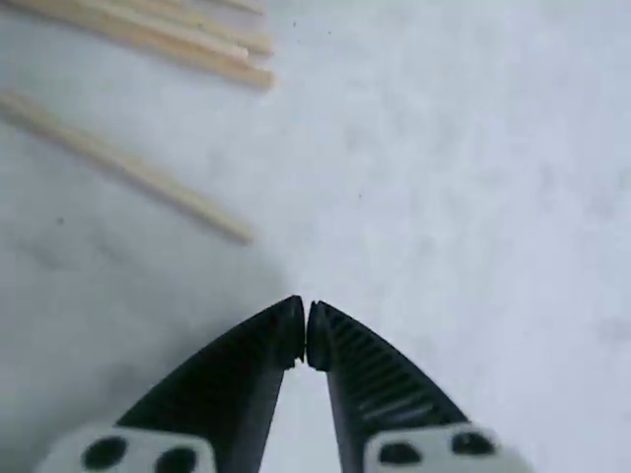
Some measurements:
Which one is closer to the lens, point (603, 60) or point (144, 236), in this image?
Point (144, 236).

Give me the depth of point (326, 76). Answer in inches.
6.4 inches.

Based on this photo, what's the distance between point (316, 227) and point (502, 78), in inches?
4.0 inches.

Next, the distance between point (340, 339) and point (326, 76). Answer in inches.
3.9 inches.

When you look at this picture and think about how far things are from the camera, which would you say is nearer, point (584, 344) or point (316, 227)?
Point (316, 227).

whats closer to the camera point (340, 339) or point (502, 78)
Point (340, 339).

